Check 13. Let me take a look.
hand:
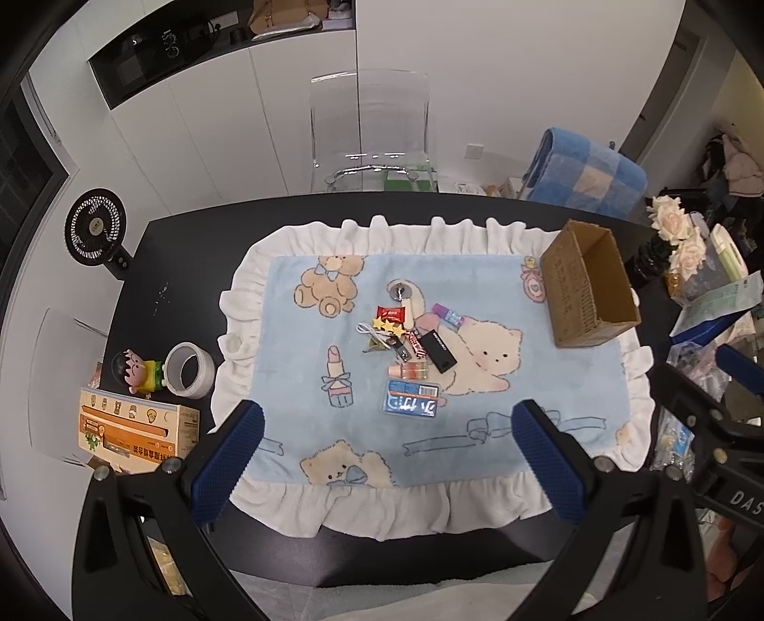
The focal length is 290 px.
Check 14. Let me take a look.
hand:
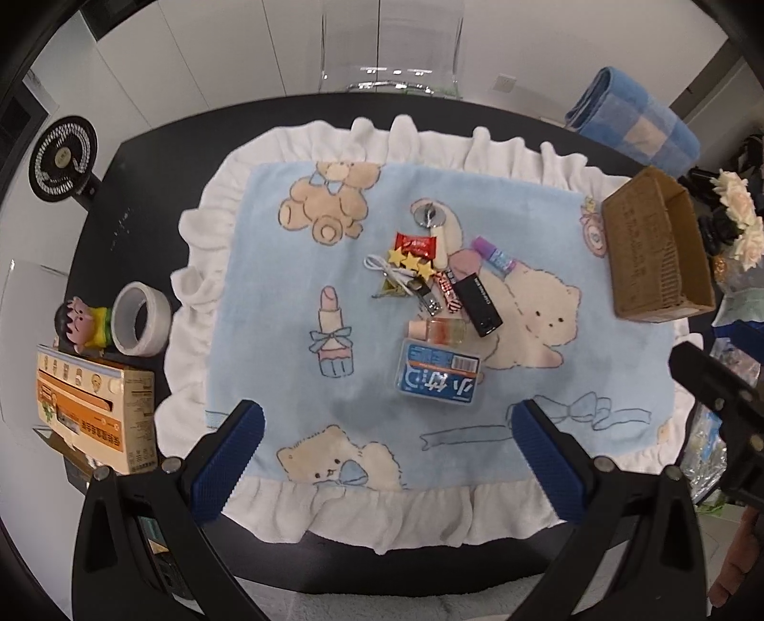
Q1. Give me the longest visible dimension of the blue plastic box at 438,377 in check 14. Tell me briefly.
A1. Probably 8.1 centimeters.

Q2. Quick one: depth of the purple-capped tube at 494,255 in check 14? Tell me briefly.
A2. Close to 33.0 centimeters.

